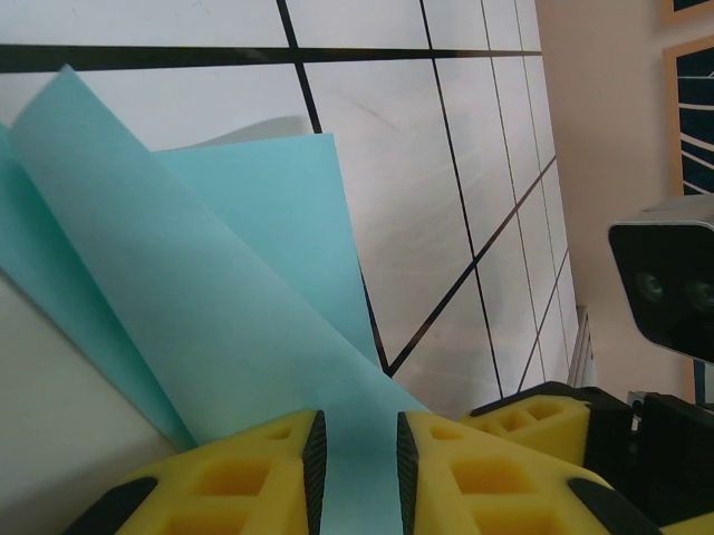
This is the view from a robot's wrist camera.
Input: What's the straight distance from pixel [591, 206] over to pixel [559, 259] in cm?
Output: 13.0 centimeters.
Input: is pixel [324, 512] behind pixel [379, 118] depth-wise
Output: No.
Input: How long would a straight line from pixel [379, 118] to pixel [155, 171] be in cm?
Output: 9.3 centimeters.
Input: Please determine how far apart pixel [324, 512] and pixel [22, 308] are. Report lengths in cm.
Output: 8.3 centimeters.
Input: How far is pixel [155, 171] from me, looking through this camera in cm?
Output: 7.9 centimeters.
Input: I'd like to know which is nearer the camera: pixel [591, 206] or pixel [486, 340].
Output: Pixel [486, 340].
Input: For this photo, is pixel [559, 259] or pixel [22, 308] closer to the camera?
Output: Pixel [22, 308].
